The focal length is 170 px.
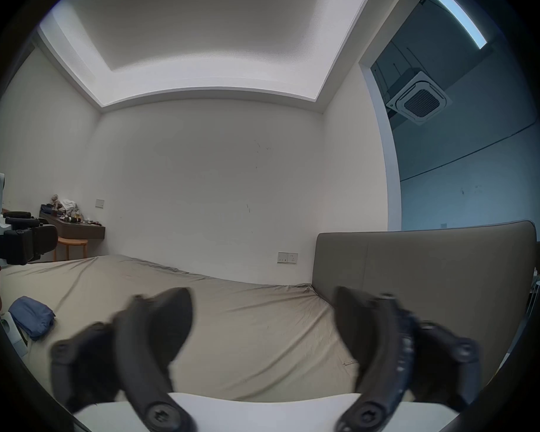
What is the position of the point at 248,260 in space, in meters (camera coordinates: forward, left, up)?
(1.420, 0.189, -0.390)

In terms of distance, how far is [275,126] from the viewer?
158.8cm

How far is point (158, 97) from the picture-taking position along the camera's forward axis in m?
1.400

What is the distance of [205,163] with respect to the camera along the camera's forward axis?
1.465 m

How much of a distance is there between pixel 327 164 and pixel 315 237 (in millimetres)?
714

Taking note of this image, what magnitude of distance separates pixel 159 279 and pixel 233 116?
5.542 ft

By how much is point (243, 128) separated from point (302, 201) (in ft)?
3.130

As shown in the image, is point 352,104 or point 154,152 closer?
point 352,104

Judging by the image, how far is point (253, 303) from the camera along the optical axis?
95.7cm

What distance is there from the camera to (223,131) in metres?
1.520

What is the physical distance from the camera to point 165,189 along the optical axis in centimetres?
139.5

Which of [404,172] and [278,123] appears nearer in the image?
[278,123]

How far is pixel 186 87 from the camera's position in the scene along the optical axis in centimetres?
137.8

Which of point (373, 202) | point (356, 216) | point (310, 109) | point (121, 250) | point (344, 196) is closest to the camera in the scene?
point (373, 202)

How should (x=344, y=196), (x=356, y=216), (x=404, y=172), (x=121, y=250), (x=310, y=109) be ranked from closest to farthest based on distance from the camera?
(x=356, y=216)
(x=344, y=196)
(x=121, y=250)
(x=310, y=109)
(x=404, y=172)

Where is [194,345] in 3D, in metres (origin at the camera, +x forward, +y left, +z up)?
(0.455, 0.276, -0.481)

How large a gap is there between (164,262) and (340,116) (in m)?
2.090

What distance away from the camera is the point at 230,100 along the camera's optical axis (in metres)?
1.572

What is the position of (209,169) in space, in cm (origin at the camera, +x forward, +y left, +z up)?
(146.5, 56.3, 43.8)

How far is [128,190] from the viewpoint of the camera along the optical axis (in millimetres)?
1339

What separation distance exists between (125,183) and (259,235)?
156.1 cm

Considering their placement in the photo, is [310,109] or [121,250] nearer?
[121,250]

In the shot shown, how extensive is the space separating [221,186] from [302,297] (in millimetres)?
1156
